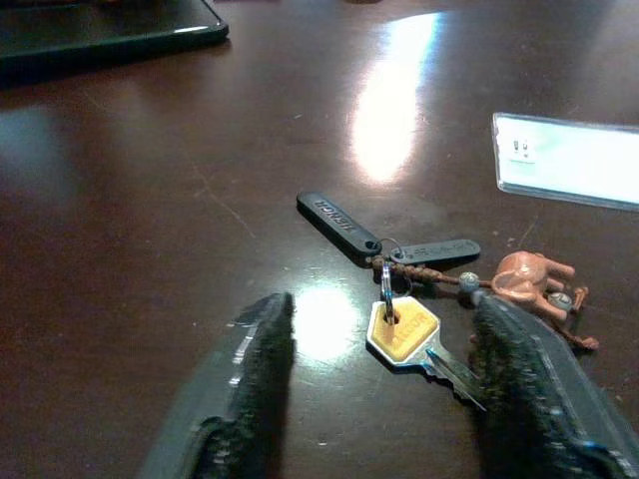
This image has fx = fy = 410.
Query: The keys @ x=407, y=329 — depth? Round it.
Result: About 12 centimetres
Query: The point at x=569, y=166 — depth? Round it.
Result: About 19 centimetres
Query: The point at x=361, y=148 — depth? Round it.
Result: About 20 centimetres
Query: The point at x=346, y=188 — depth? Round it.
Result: About 18 centimetres
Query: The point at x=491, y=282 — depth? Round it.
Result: About 13 centimetres
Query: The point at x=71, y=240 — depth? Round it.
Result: About 15 centimetres
